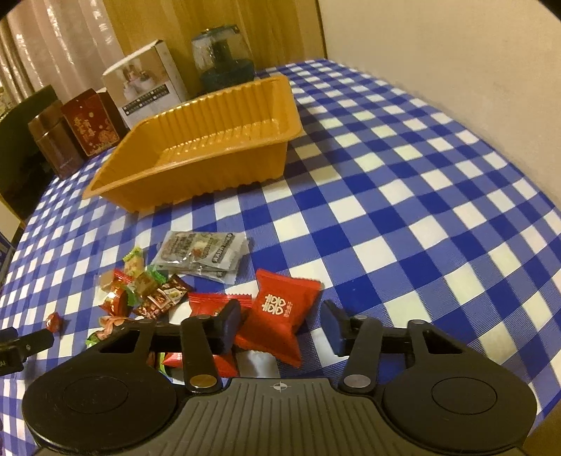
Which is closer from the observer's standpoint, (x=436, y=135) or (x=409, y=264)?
(x=409, y=264)

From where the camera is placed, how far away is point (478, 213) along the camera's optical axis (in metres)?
0.198

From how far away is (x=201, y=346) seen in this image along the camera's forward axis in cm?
7.4

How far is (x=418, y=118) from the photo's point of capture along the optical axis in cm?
31.4

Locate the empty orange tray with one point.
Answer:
(210,147)

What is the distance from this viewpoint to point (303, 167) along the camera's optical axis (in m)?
0.288

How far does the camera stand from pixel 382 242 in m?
0.204

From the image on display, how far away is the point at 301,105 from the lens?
399 millimetres

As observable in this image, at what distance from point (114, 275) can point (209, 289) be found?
110 mm

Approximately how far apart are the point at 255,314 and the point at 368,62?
55.5 centimetres

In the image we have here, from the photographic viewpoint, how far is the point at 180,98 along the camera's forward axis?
0.470 meters

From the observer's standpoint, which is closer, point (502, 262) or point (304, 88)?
point (502, 262)

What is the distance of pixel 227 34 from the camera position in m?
0.405

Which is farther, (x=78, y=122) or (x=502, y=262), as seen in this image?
(x=78, y=122)

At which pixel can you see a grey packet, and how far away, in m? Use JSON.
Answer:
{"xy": [200, 253], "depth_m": 0.211}

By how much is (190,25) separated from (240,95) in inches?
13.37

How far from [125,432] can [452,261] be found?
0.728ft

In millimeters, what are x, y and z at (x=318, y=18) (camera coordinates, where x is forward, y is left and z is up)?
(501, -101, 593)

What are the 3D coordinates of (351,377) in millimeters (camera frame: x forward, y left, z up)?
(59, -18, -34)
